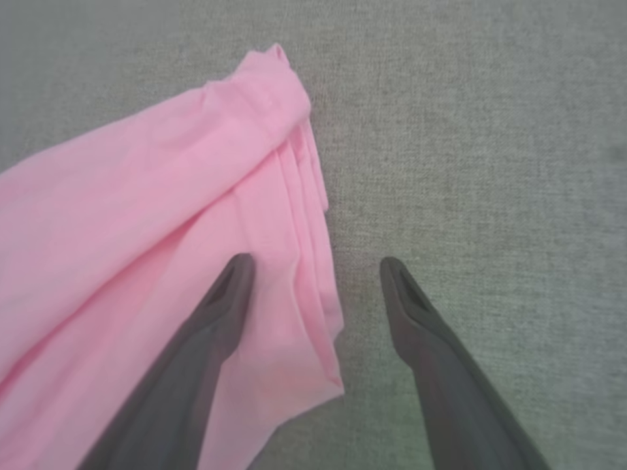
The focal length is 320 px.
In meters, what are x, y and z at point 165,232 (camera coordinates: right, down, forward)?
(-0.054, -0.001, 0.116)

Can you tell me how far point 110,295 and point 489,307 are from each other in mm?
134

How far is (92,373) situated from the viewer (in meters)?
0.110

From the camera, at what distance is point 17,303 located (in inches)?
4.59

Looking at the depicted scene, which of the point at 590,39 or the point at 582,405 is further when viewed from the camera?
the point at 590,39

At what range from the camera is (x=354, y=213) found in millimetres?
120

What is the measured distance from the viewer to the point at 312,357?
0.324 feet

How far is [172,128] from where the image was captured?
0.416 ft

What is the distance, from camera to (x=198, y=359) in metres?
0.070

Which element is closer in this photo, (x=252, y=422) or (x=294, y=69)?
(x=252, y=422)

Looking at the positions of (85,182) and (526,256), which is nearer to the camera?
(526,256)

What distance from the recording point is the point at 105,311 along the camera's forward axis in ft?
0.389

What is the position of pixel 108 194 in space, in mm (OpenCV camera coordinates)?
(-80, -16, 124)

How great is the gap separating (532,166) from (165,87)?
0.159 m

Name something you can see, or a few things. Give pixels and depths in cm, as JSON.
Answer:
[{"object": "garment", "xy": [115, 247], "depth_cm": 11.6}]

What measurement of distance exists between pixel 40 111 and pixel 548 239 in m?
0.240

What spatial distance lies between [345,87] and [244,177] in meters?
0.057

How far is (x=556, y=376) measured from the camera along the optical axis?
9.8 centimetres
